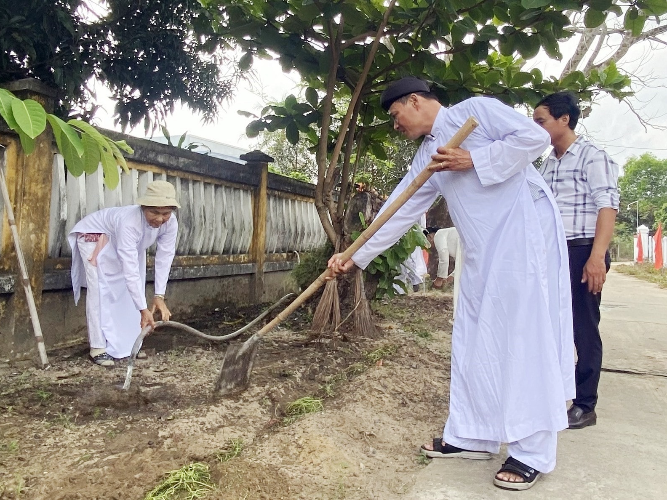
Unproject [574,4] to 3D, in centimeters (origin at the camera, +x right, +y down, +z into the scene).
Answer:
(147, -150, 345)

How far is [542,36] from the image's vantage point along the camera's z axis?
4.13 m

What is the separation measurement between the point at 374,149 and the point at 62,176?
2858 mm

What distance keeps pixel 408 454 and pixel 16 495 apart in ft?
5.12

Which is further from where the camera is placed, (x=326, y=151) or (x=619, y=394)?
(x=326, y=151)

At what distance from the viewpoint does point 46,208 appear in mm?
3778

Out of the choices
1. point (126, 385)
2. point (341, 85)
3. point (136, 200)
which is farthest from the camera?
point (341, 85)

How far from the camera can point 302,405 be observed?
2997mm

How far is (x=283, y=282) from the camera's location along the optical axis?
680 centimetres

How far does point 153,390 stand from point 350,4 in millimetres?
2769

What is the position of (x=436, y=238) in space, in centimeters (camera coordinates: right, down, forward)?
(170, -18, 940)

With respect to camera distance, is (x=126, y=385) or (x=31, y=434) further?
(x=126, y=385)

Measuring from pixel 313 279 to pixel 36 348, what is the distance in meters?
2.51

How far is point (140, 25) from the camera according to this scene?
6.14 metres

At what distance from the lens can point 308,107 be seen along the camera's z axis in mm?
4821

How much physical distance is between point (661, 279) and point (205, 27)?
1452 centimetres

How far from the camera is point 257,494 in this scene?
203cm

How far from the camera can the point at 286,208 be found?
6890 millimetres

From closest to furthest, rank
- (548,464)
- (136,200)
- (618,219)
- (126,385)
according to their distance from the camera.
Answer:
(548,464)
(126,385)
(136,200)
(618,219)

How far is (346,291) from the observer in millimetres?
5062

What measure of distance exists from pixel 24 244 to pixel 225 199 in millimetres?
2193

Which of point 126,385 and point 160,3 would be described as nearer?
point 126,385

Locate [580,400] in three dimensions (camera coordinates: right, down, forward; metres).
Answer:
(1.30, 0.79, 2.99)
